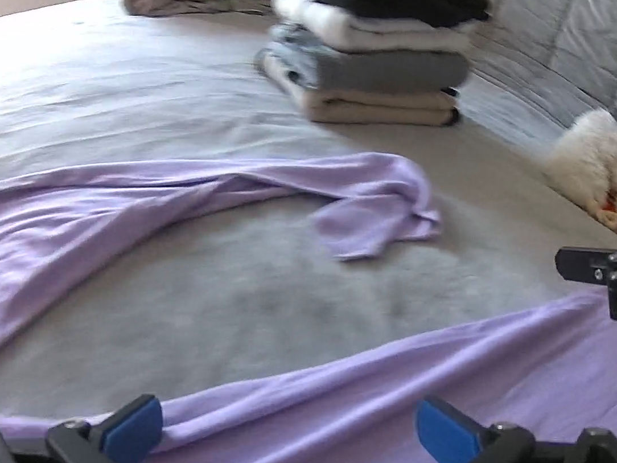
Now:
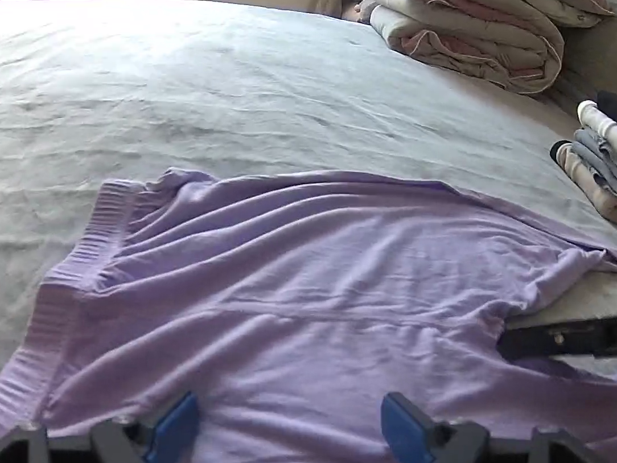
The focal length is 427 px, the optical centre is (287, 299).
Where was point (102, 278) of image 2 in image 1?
out of view
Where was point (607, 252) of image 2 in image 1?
[238, 177]
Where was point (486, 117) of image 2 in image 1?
[183, 54]
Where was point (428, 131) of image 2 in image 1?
[61, 105]
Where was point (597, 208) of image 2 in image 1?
[300, 112]
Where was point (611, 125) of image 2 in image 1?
[304, 4]
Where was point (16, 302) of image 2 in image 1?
out of view
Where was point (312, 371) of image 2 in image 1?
out of view
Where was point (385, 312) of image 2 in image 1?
out of view
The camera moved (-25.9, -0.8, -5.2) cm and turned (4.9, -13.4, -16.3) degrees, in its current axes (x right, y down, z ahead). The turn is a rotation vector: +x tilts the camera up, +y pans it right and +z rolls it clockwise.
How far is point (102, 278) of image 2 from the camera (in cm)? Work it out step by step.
Same point in image 1: out of view, so can't triangulate
Depth: about 17.6 cm
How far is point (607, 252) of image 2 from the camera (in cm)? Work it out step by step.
Same point in image 1: (238, 177)
Lens distortion: too large to triangulate
Depth: about 32.6 cm
